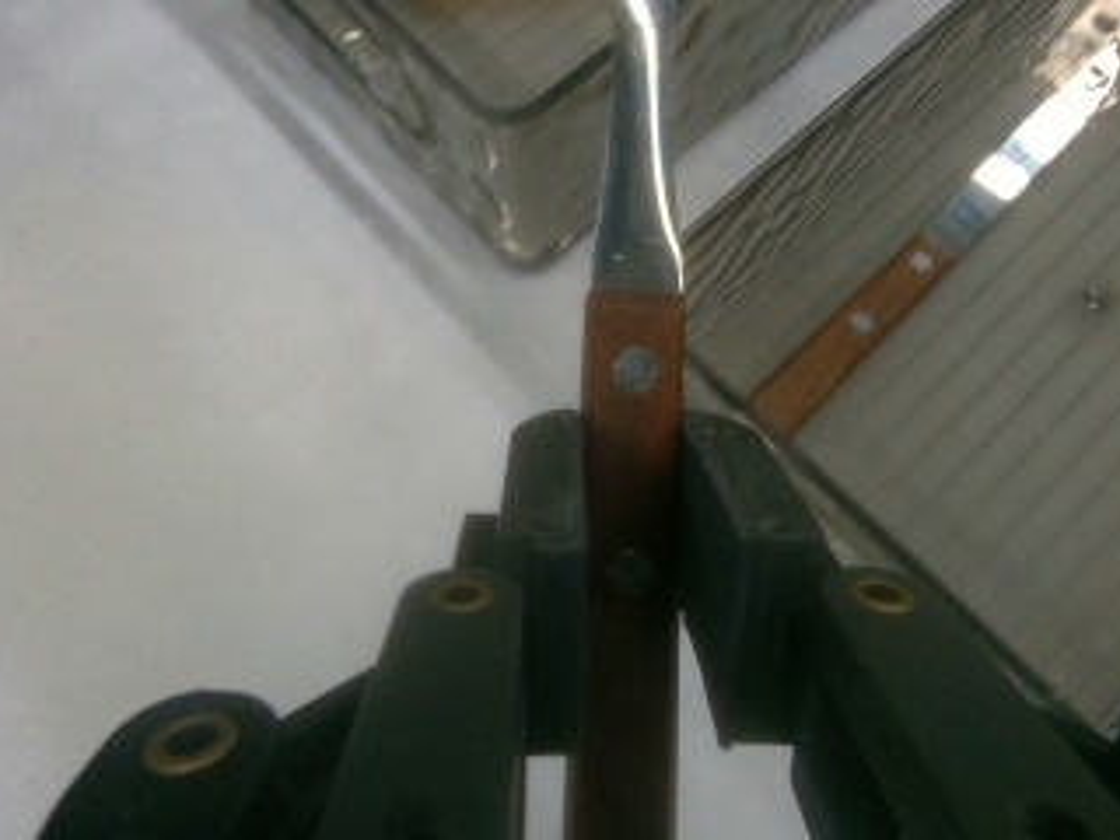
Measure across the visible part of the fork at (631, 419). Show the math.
Physical size ≈ 1.1 cm
Opposite edges: (583, 418), (681, 422)
Size in the image = √((681 − 583)² + (422 − 418)²) = 98 px
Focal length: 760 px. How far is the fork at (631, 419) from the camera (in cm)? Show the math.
Depth = focal length × physical size ÷ size in the image = 760 × 1.1 ÷ 98 = 8.5 cm
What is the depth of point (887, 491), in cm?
21.4
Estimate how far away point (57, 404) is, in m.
0.223
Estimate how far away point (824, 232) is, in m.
0.233
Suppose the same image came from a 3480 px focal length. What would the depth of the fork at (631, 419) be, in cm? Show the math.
Depth = focal length × physical size ÷ size in the image = 3480 × 1.1 ÷ 98 = 39.1 cm
